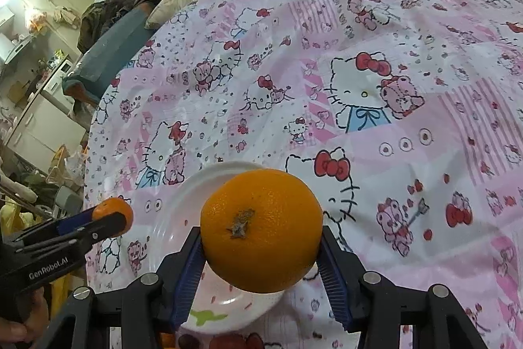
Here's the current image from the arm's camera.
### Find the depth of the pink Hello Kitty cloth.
That's 22.6 cm.

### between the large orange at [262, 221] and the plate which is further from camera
The plate is more distant.

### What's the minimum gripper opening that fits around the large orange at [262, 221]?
5.3 cm wide.

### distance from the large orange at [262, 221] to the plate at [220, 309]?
It's about 17.7 cm.

